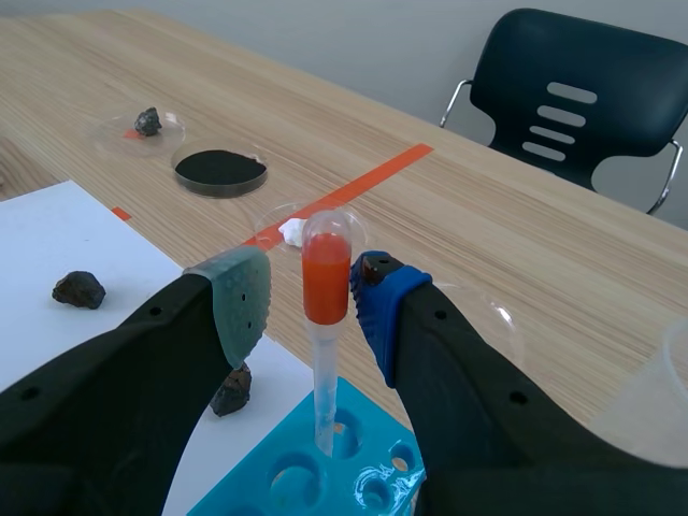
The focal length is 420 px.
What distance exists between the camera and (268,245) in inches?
12.90

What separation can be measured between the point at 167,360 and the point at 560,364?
0.898 feet

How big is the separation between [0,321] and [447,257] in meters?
0.307

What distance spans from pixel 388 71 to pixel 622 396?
3.873 feet

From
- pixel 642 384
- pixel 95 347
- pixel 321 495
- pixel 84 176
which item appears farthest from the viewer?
pixel 84 176

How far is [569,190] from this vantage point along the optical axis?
462 millimetres

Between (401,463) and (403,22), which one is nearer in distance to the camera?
(401,463)

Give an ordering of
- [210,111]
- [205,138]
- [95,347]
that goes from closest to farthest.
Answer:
[95,347], [205,138], [210,111]

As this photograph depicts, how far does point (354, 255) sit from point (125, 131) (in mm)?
287

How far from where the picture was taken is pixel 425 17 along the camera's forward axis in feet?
3.626

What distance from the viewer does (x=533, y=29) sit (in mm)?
928

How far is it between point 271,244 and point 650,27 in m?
1.170

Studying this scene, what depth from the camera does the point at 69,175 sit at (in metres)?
0.363

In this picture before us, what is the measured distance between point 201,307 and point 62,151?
407mm

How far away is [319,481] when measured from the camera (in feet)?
0.457

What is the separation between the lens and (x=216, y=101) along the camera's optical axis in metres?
0.517

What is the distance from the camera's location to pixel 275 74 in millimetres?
611

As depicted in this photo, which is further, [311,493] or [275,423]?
[275,423]

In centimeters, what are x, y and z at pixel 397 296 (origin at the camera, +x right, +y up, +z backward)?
(1.0, -0.9, -9.1)

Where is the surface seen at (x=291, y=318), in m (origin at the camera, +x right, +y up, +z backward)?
(-0.039, -0.042, -0.278)

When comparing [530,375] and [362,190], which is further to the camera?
[362,190]

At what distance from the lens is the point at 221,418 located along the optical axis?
22.0 centimetres

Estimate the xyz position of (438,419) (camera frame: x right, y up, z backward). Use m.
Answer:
(0.016, -0.031, -0.079)
